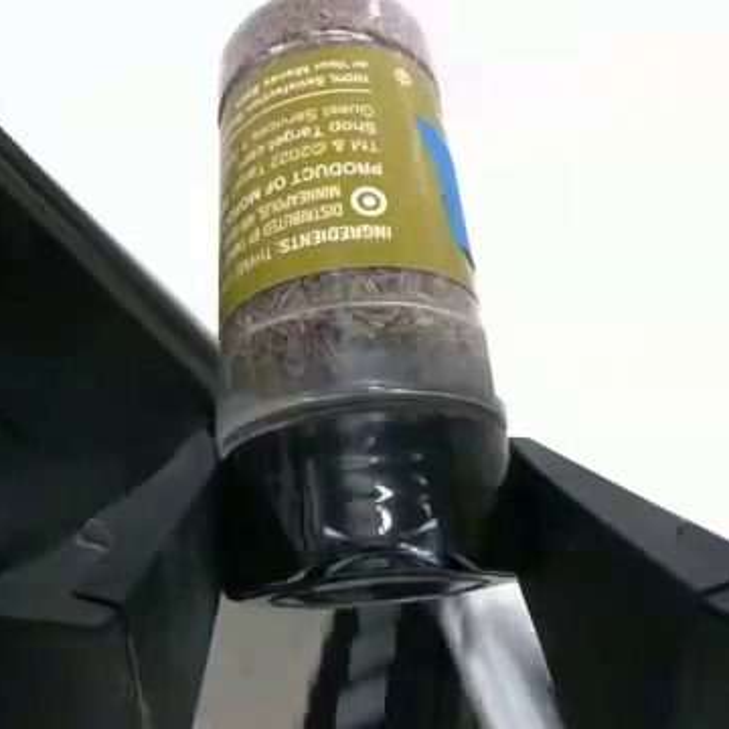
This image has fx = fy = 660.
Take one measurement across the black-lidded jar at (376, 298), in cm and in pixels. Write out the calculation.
Physical size ≈ 4.0 cm
Endpoints: (221, 309), (471, 292)
Size in the image = sqrt((471 - 221)^2 + (309 - 292)^2) = 251 px
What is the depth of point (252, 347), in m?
0.098
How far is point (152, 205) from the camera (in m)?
0.233
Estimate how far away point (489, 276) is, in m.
0.219
